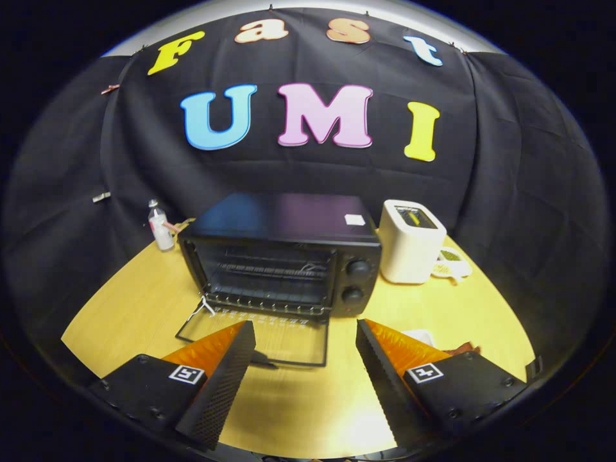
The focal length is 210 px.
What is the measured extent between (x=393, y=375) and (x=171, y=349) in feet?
1.29

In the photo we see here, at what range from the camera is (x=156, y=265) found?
513 mm

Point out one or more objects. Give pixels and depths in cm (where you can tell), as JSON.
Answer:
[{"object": "oven", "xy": [280, 256]}, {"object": "counter", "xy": [133, 301], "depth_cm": 36.0}]

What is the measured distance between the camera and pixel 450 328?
0.31 metres

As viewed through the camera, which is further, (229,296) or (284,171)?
(284,171)

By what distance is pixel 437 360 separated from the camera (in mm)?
63

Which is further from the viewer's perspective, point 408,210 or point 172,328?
point 408,210

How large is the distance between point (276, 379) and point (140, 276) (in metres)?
0.51

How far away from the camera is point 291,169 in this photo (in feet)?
2.55

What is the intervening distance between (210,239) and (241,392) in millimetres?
282

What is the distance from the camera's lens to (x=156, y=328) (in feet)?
1.00

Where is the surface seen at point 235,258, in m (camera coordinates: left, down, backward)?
(0.168, 0.073, -0.460)

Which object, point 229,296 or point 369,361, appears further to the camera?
point 229,296

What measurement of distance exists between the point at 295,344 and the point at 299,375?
6.8 cm

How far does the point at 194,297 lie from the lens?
1.343 ft

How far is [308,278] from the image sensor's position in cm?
43.6

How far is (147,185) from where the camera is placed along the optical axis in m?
0.72

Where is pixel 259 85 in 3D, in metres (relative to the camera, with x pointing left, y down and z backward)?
(0.179, -0.640, -0.592)
